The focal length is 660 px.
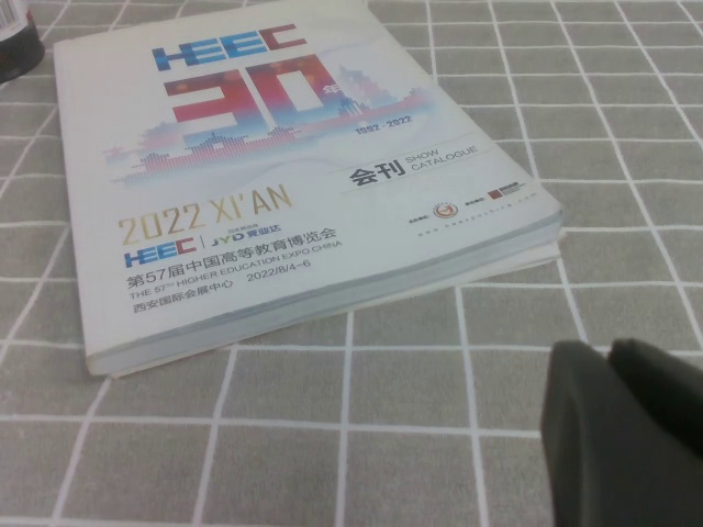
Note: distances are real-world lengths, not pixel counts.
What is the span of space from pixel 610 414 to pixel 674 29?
49.7 cm

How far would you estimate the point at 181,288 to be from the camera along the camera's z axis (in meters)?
0.282

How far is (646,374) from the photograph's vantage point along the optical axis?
99mm

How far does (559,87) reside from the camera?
43.2 centimetres

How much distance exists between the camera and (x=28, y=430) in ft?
0.830

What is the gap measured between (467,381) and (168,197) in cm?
17.1

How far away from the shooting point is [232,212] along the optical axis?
318 millimetres

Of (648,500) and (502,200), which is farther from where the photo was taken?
(502,200)

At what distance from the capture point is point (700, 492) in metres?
0.067

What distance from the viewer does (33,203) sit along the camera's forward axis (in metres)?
0.356

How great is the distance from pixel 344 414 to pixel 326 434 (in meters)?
0.011

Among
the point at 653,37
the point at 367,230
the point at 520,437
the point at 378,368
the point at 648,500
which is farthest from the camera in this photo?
the point at 653,37

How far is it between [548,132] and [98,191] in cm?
25.4

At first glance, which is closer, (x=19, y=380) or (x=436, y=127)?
(x=19, y=380)

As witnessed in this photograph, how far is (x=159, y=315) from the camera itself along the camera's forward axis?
271 mm

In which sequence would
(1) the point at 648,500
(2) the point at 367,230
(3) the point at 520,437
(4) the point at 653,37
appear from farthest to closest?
(4) the point at 653,37 → (2) the point at 367,230 → (3) the point at 520,437 → (1) the point at 648,500

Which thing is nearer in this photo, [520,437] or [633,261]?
[520,437]

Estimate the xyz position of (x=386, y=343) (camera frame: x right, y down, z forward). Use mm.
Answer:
(18, 30, 279)

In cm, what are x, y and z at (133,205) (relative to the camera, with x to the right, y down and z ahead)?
(-10.2, -3.2, 32.5)

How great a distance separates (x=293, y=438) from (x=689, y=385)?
0.568 feet

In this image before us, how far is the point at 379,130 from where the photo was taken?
365 millimetres

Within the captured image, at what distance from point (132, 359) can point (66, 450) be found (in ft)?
0.134

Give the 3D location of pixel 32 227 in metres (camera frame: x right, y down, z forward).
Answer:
(-0.158, -0.022, 0.341)
